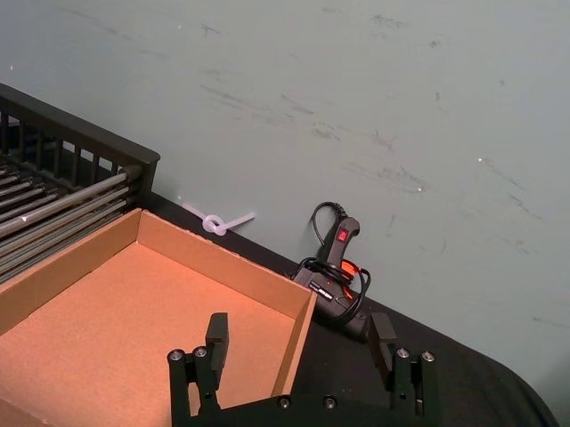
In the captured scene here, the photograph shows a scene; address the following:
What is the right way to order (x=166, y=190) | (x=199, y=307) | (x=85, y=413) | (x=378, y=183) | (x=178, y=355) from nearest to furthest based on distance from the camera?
(x=178, y=355) → (x=85, y=413) → (x=199, y=307) → (x=378, y=183) → (x=166, y=190)

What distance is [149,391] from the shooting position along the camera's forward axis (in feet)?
0.796

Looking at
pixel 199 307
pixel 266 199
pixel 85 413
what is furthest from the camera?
pixel 266 199

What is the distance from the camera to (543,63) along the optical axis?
0.301 m

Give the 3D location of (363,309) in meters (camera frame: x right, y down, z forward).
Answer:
(0.091, 0.108, 0.416)

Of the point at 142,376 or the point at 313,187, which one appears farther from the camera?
the point at 313,187

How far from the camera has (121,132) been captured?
465 mm

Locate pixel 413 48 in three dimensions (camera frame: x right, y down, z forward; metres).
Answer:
(0.119, -0.161, 0.328)

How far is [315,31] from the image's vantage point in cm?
34.9

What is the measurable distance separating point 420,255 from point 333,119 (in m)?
0.182

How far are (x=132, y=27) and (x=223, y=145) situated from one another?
173 mm

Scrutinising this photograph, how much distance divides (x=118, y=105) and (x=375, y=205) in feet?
1.141

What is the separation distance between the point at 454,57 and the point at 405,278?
0.241 metres

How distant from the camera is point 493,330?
40.5cm

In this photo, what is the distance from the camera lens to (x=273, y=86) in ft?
1.252

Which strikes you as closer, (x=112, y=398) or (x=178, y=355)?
(x=178, y=355)

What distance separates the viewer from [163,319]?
0.301 meters

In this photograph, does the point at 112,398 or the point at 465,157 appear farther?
the point at 465,157

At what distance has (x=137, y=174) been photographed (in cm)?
34.5

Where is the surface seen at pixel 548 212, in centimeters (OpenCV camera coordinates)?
(25.7, -0.7, 34.2)

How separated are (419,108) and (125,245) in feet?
1.071

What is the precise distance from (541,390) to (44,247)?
0.538m

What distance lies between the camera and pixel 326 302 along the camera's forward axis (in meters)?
0.357
